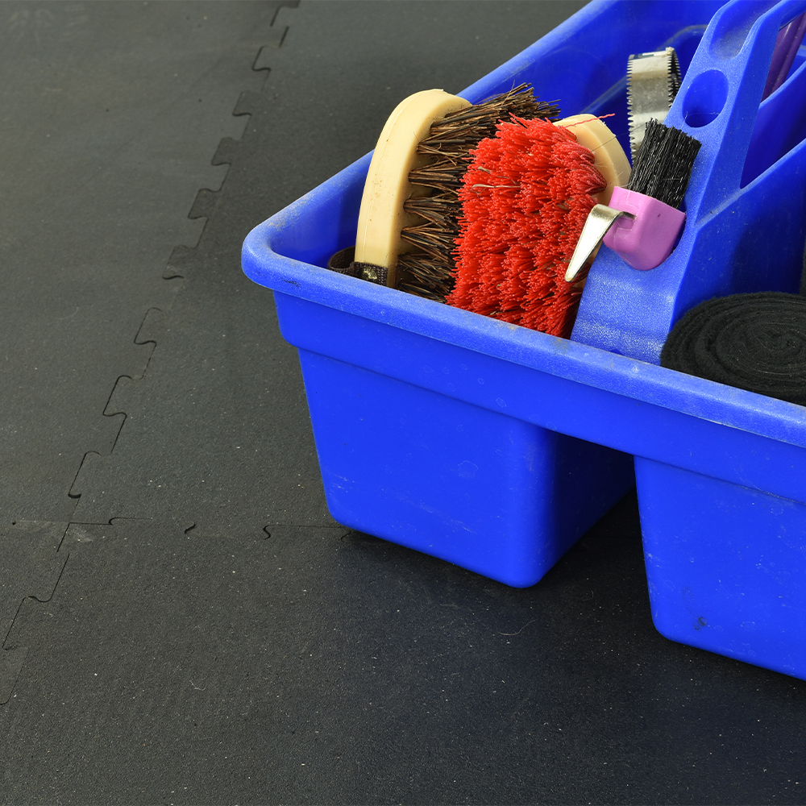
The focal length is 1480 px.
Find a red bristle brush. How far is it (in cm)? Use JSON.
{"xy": [525, 223], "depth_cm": 93.4}
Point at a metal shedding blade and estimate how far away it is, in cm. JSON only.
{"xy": [650, 90], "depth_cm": 113.5}
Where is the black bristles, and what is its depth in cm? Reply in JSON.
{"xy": [664, 164], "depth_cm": 88.6}
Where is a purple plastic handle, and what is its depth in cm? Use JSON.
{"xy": [643, 229], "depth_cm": 87.3}
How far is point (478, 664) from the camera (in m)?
1.030
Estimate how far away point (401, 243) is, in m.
1.001
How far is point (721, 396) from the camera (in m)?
0.838
